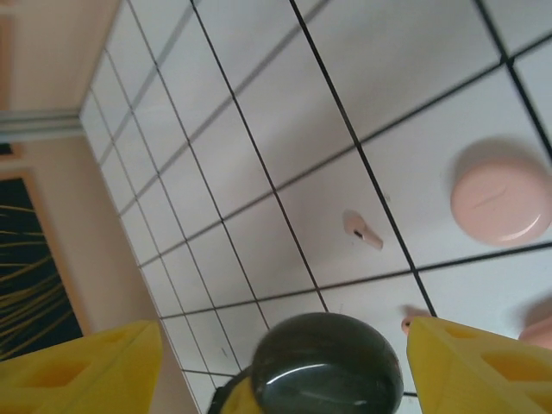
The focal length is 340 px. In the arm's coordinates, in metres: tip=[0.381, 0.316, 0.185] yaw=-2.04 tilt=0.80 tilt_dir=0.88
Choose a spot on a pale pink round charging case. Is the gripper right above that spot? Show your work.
Pale pink round charging case: at (501, 200)
Going straight down, the gripper lands at: (308, 319)
Error right in the picture ≈ 0.016 m
Error up in the picture ≈ 0.009 m
Picture right, in the arm's axes = (cos(yaw), sin(yaw)) = (cos(-2.04), sin(-2.04)) = (-0.452, -0.892)
Picture up, in the arm's axes = (-sin(yaw), cos(yaw)) = (0.892, -0.452)
Move = error right · picture right + error up · picture up = 0.016 · (-0.452, -0.892) + 0.009 · (0.892, -0.452) = (0.001, -0.018) m
Target = tip + move = (0.381, 0.316) + (0.001, -0.018) = (0.382, 0.298) m
Length of the move = √(0.001² + (-0.018)²) = 0.018 m
Lined up (within 0.02 m)? 0.018 < 0.02, so yes
